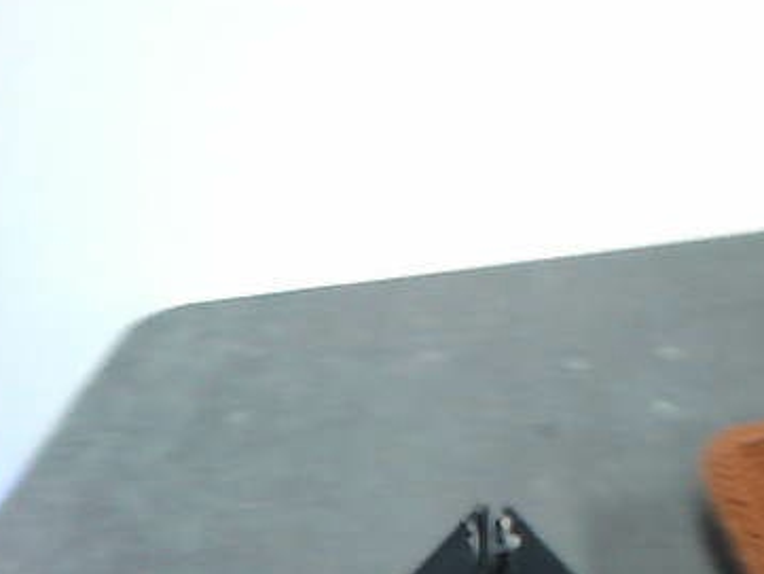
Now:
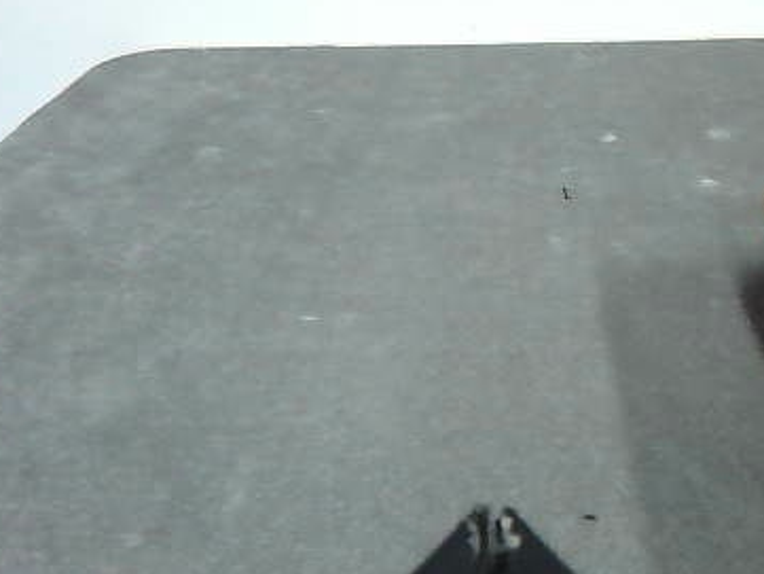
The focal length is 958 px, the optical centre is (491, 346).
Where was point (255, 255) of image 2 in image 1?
[288, 525]
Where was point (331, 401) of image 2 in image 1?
out of view
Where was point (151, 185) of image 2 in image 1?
[193, 459]
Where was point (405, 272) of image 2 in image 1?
[415, 529]
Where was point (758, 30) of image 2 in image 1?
[697, 233]
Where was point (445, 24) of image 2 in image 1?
[426, 258]
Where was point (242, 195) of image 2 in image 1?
[271, 462]
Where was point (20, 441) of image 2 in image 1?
out of view
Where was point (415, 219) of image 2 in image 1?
[419, 472]
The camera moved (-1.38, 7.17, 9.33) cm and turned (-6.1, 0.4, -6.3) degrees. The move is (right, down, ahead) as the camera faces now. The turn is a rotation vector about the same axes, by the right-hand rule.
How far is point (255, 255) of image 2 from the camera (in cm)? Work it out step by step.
Same point in image 1: (288, 525)
Lens distortion: small
With the camera's turn undone = (288, 525) rotated by (6.1, -0.4, 6.3) degrees = (271, 398)
Parallax in y = 398 − 255 = 143 px
Pixels from centre = 398 − 346 = 52 px
Depth = (focal length × move down − pixels from centre × move ahead) / parallax = (958 × 7.17 − 52 × 9.33) / 143 = (6868.86 − 485.16) / 143 = 6383.7 / 143 = 44.6 cm
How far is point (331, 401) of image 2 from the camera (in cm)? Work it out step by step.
Same point in image 1: out of view, so can't triangulate
Depth by eye ≈ 35.2 cm
